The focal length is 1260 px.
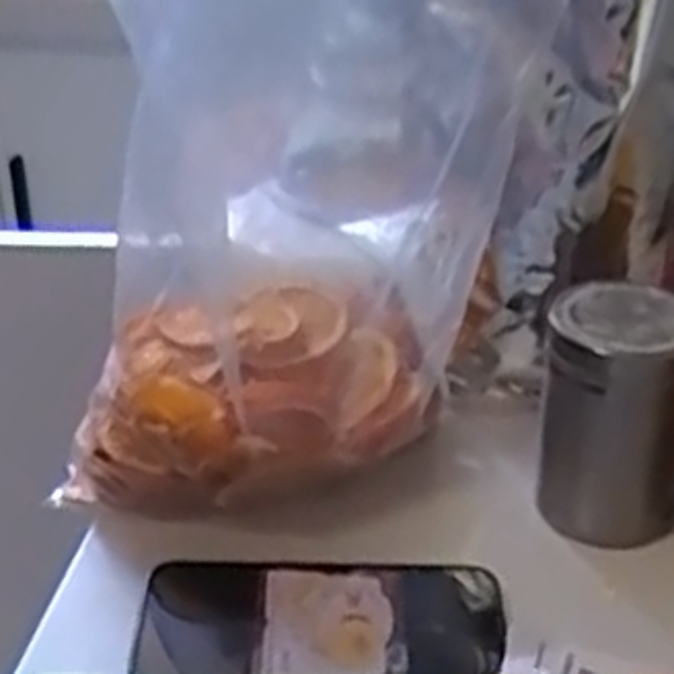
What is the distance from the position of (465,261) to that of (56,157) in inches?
35.41

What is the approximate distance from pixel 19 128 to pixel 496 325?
906 mm

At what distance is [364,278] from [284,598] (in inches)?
6.74

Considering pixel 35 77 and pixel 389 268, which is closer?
pixel 389 268

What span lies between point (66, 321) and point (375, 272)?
2.807 ft

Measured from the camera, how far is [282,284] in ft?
2.097

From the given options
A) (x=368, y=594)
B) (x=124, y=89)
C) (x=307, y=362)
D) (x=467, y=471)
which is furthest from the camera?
(x=124, y=89)

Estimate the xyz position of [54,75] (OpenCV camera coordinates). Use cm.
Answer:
(-30.9, -28.7, 135.5)

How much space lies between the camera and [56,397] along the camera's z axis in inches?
57.18

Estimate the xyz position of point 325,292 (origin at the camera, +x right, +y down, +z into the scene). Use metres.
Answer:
(-0.006, -0.022, 0.629)

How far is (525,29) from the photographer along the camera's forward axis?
1.779ft

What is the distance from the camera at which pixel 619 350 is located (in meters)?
0.526

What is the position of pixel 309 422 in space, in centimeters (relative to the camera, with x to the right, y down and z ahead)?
(-1.2, 3.7, 55.5)

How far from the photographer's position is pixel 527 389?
652 millimetres

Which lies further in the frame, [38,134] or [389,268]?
[38,134]

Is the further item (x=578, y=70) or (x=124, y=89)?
(x=124, y=89)

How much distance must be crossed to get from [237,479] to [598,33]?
256 mm

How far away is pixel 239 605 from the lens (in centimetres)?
57.0

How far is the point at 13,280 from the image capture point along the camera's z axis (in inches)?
56.46

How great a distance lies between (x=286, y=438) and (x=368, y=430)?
4.2 cm

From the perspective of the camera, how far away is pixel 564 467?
22.58 inches

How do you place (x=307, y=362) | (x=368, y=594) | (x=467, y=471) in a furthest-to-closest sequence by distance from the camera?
(x=467, y=471) → (x=307, y=362) → (x=368, y=594)

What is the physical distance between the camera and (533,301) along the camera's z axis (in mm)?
634
